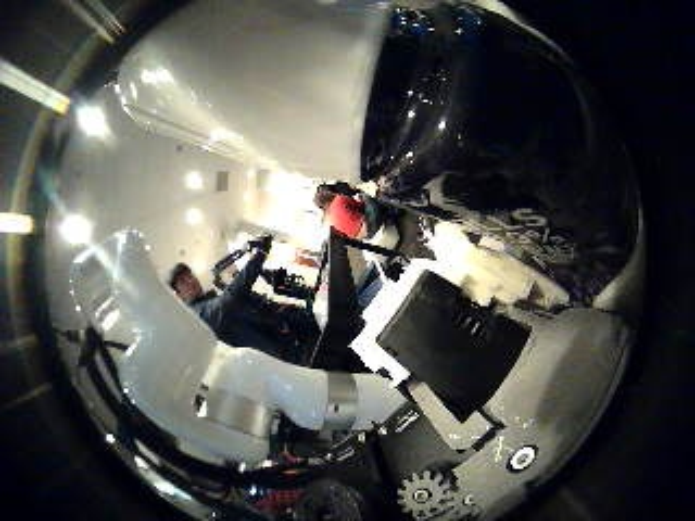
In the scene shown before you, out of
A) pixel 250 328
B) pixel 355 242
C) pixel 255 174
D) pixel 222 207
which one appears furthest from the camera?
pixel 255 174

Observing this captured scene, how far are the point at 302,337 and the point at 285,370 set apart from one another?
665mm

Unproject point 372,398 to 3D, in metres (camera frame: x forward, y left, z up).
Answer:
(0.193, -0.037, -0.208)

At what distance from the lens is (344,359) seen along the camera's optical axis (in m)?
0.537

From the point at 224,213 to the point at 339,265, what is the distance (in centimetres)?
515.5

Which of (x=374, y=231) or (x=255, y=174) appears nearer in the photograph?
(x=374, y=231)

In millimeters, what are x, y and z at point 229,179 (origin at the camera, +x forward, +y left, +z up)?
(3867, 3445, 2283)

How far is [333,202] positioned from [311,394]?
5.776 ft

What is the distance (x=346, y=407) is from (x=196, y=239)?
4982mm

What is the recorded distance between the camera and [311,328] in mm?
792

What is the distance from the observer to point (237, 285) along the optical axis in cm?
78.2

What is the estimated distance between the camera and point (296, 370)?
20.5cm

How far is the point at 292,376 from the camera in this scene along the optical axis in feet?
0.619

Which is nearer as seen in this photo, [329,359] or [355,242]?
[329,359]

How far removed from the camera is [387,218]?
1943mm

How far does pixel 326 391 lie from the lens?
186 mm

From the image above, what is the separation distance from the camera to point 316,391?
18.1 centimetres

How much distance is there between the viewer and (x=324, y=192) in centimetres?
183.1

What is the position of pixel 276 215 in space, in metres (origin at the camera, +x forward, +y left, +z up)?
(5.566, 2.525, 1.481)

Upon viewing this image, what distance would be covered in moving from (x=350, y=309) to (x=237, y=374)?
0.364 m

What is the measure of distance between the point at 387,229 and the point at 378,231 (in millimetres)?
130

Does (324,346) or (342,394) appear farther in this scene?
(324,346)

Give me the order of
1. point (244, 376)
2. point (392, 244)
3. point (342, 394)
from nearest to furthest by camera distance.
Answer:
point (244, 376) < point (342, 394) < point (392, 244)
